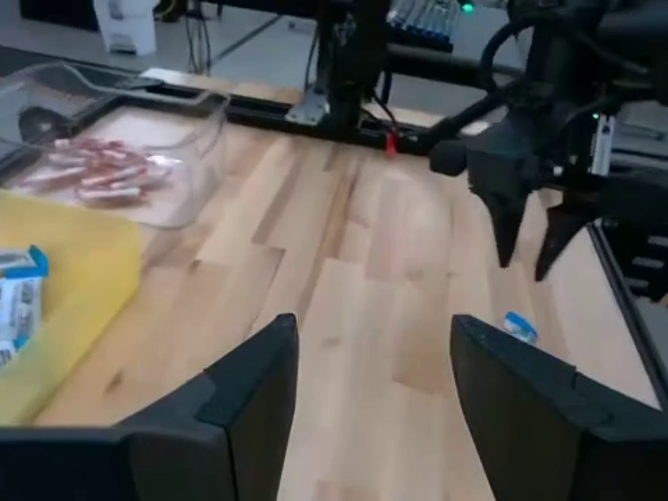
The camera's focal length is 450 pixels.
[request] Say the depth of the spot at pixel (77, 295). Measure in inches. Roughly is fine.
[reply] 13 in.
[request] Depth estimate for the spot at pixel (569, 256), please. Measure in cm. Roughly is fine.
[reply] 53 cm.
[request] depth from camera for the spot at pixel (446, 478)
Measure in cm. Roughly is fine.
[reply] 32 cm.
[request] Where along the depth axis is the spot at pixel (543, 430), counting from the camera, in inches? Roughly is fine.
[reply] 3 in.
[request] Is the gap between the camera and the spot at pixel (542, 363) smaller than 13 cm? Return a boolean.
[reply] True
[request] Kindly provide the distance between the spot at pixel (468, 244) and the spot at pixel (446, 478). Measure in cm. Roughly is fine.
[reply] 29 cm.
